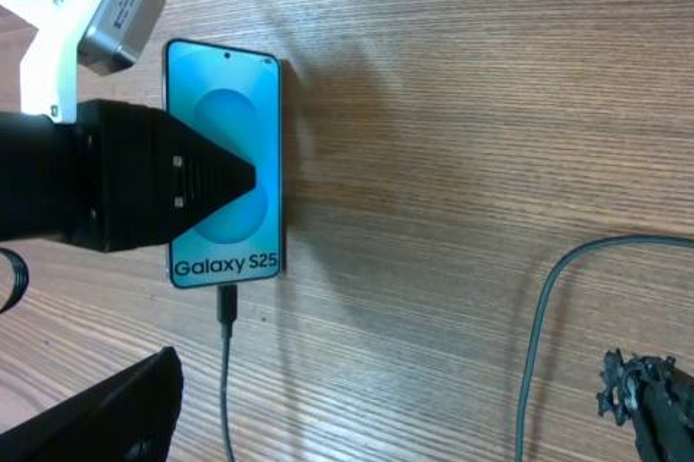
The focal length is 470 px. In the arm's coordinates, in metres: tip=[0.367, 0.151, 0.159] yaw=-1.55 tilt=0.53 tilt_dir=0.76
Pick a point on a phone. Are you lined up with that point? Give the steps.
Phone: at (224, 87)
Where the gripper would land: (523, 257)
Offset right in the image ≈ -0.164 m
Offset up in the image ≈ 0.094 m
Image right, in the arm's axes = (cos(yaw), sin(yaw)) = (cos(-1.55), sin(-1.55)) = (0.021, -1.000)
Image up, in the arm's axes = (-sin(yaw), cos(yaw)) = (1.000, 0.021)
Move = offset right × image right + offset up × image up = -0.164 × (0.021, -1.000) + 0.094 × (1.000, 0.021) = (0.091, 0.166) m
Goal = tip + move = (0.367, 0.151) + (0.091, 0.166) = (0.458, 0.317) m
Distance to move = √(0.091² + 0.166²) = 0.189 m
Lined up (within 0.02 m)? 0.189 ≥ 0.02, so no
